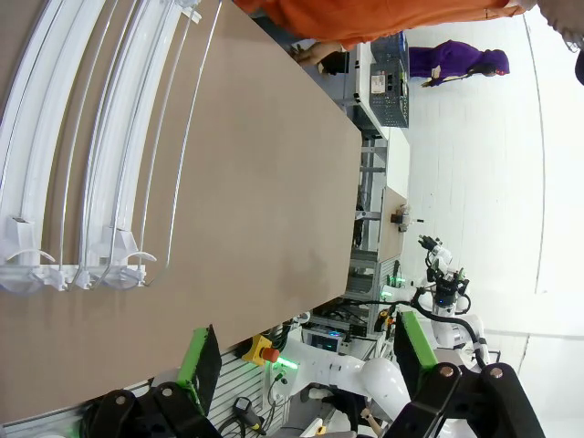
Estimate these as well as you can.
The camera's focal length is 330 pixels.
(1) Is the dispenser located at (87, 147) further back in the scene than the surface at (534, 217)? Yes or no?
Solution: no
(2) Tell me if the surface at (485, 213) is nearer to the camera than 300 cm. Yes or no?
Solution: no
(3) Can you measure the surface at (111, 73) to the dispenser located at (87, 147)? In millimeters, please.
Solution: roughly 89 mm
